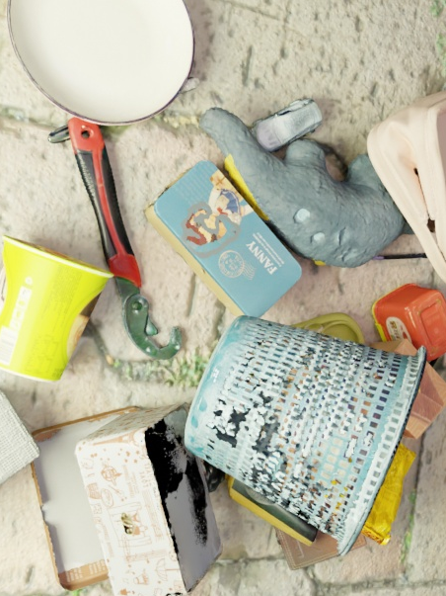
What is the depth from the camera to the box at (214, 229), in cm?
99.4
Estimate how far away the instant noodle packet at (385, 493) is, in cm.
106.1
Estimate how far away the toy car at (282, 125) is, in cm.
104.5
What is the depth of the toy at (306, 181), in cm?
104.9
